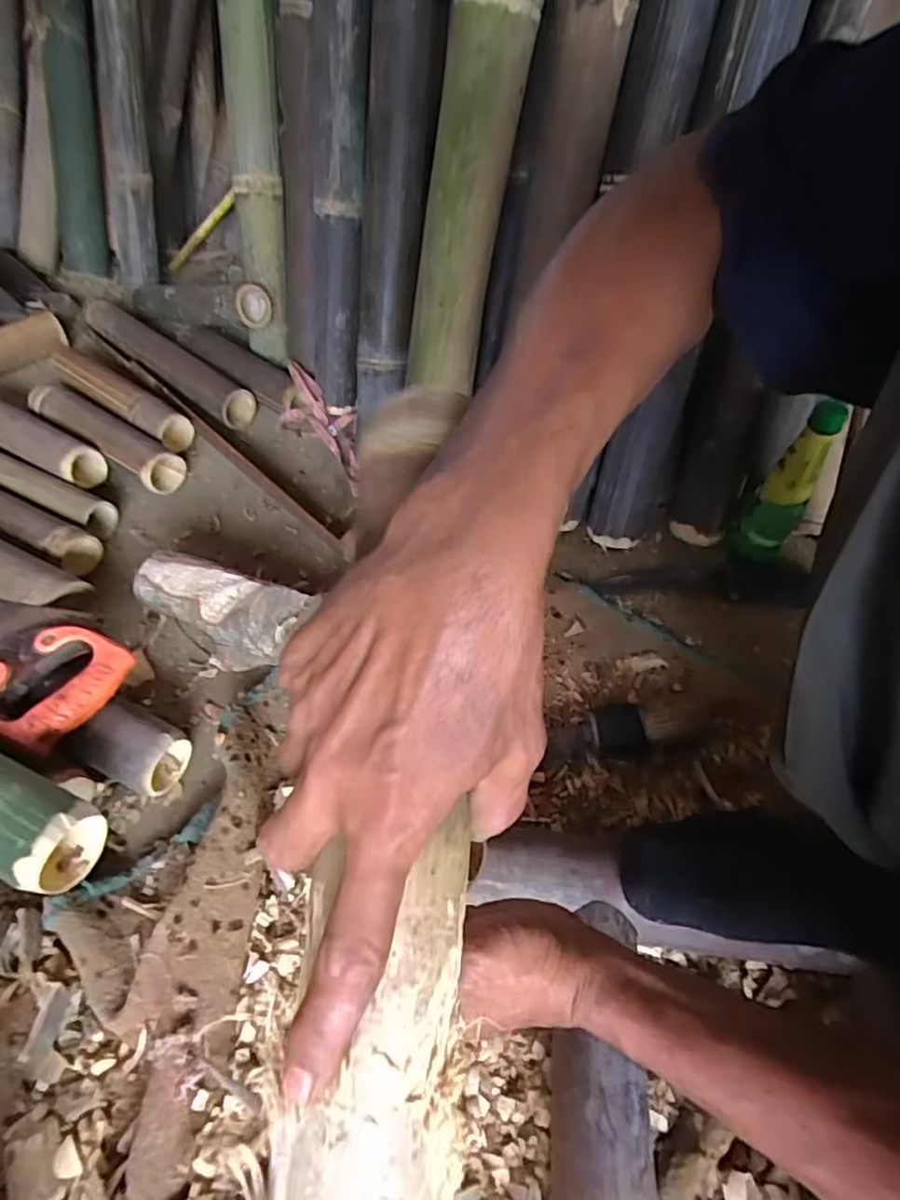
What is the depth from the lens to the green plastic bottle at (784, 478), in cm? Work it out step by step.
Opposite edges: (841, 401), (747, 557)
True span parallel to the image plane ≈ 19.8 cm
Span in the image = √((841 − 747)² + (557 − 401)²) = 182 px
Focal length ≈ 620 px
Depth = focal length × true span ÷ span in the image = 620 × 19.8 ÷ 182 = 67.5 cm
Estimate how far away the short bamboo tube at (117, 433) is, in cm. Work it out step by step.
Opposite edges: (31, 390), (182, 485)
True span parallel to the image plane ≈ 24.0 cm
Span in the image = √((182 − 31)² + (485 − 390)²) = 178 px
Depth = focal length × true span ÷ span in the image = 620 × 24.0 ÷ 178 = 83.6 cm
